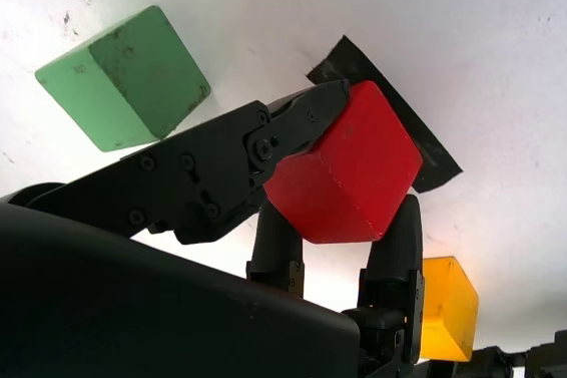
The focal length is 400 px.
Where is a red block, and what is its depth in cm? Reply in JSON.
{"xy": [331, 205], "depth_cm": 13.5}
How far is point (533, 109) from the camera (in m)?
0.154
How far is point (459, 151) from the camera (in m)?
0.182
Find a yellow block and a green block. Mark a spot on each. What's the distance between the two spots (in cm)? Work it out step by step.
Yellow block: at (451, 304), depth ~ 22.1 cm
Green block: at (132, 81), depth ~ 17.0 cm
Gap in the image plane ~ 18.8 cm
Depth gap = 22.1 - 17.0 = 5.1 cm
Straight-line distance = sqrt(gap in the image plane**2 + depth gap**2) = sqrt(18.8**2 + 5.1**2) = 19.5 cm
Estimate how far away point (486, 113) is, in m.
0.163
